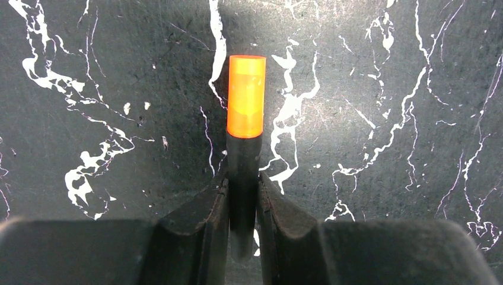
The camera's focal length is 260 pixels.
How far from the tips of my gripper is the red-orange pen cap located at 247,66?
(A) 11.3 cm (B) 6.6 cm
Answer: (B) 6.6 cm
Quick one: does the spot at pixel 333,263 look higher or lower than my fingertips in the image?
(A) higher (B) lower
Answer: (B) lower
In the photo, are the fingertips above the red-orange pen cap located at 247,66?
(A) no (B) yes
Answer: (A) no
